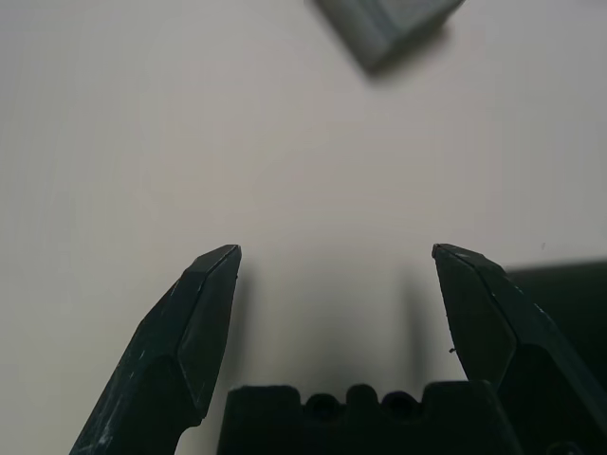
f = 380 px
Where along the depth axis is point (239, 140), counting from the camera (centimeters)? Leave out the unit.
15.8
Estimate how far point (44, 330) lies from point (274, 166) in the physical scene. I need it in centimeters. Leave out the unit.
10.5
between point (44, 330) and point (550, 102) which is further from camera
point (550, 102)
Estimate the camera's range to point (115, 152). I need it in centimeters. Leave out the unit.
14.4
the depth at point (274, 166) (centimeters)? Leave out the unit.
16.0
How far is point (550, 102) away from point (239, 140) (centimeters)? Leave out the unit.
17.7
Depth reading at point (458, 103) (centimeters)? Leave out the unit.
19.1
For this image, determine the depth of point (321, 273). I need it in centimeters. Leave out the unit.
16.0
